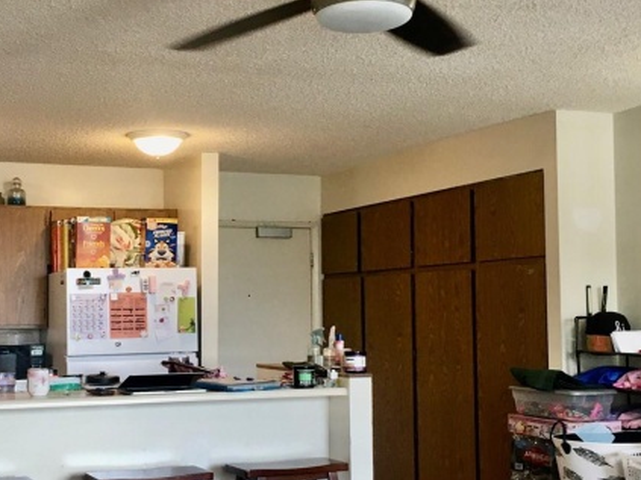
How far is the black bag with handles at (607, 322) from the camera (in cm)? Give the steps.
Opposite edges: (606, 284), (606, 351)
Physical size ≈ 31.1 cm
Size in the image = 351 - 284 = 67 px
Focal length ≈ 990 px
Distance from the camera = focal length × physical size / size in the image = 990 × 31.1 / 67 = 459.5 cm
